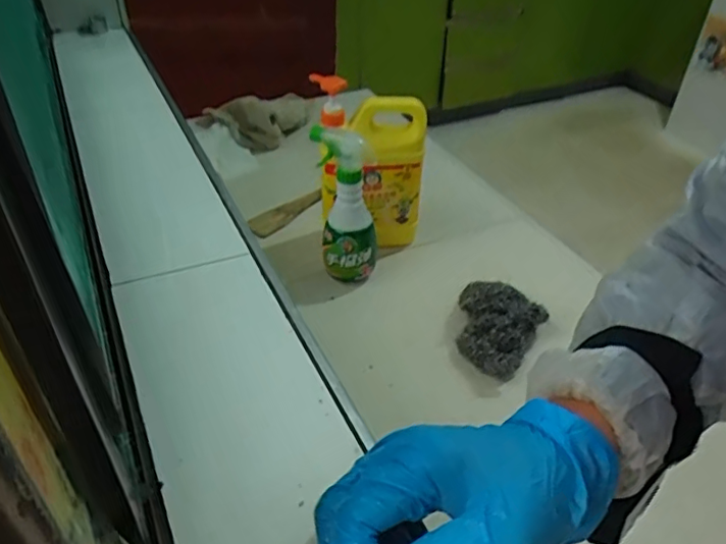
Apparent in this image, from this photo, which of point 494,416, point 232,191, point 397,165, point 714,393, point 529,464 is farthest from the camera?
point 232,191

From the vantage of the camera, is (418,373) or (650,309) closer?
(650,309)

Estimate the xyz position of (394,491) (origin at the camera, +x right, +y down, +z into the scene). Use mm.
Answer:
(12, 85, 231)

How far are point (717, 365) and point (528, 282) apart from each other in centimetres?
74.1

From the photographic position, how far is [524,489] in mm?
238

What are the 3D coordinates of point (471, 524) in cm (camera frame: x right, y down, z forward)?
(4.1, 9.5, 22.4)

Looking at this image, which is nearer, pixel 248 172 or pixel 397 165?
pixel 397 165

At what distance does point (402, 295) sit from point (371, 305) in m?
0.064

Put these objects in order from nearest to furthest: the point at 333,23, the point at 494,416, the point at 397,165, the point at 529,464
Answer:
the point at 529,464
the point at 494,416
the point at 397,165
the point at 333,23

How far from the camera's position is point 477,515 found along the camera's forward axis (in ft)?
0.742

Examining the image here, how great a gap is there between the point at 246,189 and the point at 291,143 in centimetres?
17.4

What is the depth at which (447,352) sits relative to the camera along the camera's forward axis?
0.767 meters

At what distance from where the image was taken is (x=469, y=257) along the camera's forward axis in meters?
1.013

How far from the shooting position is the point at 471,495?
233 millimetres

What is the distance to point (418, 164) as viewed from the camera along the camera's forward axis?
88.8 centimetres

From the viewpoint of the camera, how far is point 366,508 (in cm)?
22.7

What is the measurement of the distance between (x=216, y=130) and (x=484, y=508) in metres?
1.227

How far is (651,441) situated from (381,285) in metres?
0.668

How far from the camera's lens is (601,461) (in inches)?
10.37

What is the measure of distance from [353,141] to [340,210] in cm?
9.4

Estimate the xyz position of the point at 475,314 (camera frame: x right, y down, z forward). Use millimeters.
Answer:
(145, 54, 767)

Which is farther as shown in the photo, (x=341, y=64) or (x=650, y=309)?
(x=341, y=64)

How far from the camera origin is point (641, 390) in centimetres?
27.5
